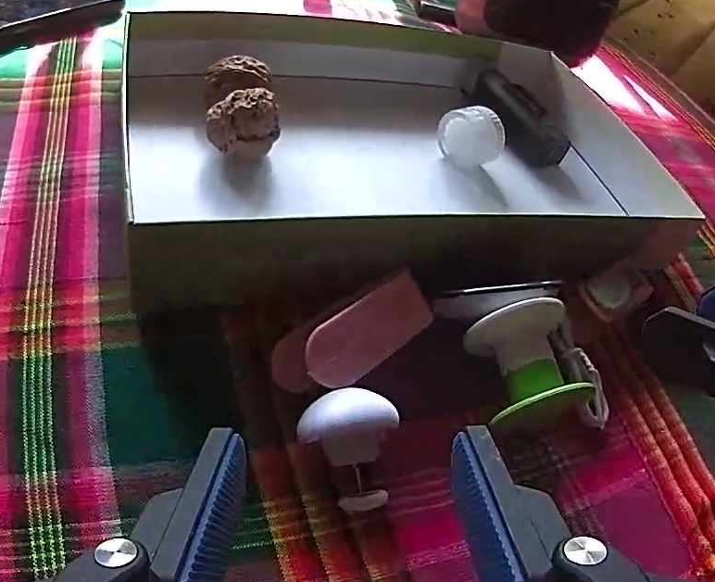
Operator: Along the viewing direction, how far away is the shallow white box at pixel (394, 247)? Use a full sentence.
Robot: The distance between the lens and the shallow white box at pixel (394, 247) is 174 millimetres.
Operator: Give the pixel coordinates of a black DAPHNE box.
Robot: I can't see the black DAPHNE box here.
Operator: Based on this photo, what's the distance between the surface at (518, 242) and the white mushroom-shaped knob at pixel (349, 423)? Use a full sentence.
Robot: The Euclidean distance from the surface at (518, 242) to the white mushroom-shaped knob at pixel (349, 423) measures 92 millimetres.
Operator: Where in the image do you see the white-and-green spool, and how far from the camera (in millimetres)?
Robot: (528, 359), 160 millimetres
